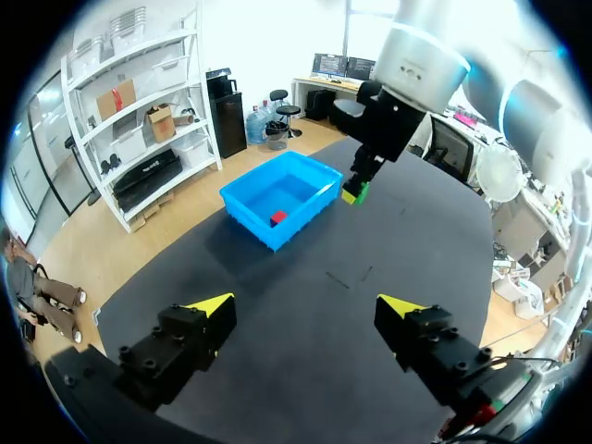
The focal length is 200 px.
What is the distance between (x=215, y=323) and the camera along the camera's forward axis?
80 millimetres

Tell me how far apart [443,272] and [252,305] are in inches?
15.87

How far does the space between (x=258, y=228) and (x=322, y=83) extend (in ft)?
8.42

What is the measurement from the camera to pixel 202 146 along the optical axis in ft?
4.93

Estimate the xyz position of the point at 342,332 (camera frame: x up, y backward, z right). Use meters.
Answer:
(-0.170, -0.275, 0.060)

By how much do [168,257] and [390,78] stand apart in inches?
18.88

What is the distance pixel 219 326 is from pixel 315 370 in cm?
22.9

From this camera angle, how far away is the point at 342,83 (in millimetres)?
2084

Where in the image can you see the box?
(249, 205)

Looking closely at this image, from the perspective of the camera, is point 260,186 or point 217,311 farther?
point 260,186

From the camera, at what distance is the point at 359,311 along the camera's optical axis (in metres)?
0.30

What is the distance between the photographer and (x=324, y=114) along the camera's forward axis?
2.66m

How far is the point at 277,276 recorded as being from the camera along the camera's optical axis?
1.109 ft

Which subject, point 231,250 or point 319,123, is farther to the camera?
point 319,123

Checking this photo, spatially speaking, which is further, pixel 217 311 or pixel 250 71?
pixel 250 71

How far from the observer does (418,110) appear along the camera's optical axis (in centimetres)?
15.6

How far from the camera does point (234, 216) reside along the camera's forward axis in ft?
1.34

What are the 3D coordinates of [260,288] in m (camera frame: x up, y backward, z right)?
(-0.107, -0.320, -0.077)
